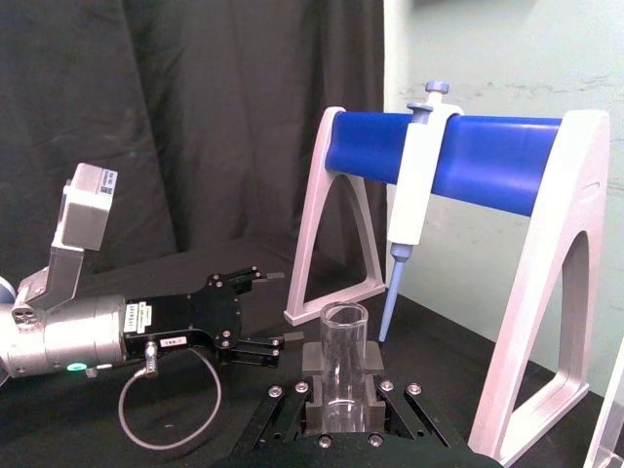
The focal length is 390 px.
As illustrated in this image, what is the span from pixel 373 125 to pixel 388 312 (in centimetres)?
19.4

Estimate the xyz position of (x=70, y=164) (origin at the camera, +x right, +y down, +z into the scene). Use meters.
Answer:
(-0.393, -0.115, 0.621)

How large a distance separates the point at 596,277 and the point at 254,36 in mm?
666

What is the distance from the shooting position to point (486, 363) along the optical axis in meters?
0.45

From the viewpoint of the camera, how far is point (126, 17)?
600 mm

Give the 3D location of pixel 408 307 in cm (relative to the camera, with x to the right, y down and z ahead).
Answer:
(14.1, 10.6, 56.0)

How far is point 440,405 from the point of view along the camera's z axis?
0.39 meters

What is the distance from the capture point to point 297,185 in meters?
0.85

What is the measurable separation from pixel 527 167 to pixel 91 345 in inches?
14.03

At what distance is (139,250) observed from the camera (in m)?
0.73

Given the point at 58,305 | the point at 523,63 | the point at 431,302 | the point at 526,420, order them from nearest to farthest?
1. the point at 58,305
2. the point at 526,420
3. the point at 523,63
4. the point at 431,302

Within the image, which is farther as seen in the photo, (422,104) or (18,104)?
(18,104)

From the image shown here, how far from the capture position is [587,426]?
0.36 m

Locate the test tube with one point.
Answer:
[343,357]

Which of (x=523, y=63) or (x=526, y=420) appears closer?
(x=526, y=420)

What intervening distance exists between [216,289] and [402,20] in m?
0.71

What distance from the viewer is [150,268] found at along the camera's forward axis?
71.0 centimetres

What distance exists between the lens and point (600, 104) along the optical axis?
0.56 metres
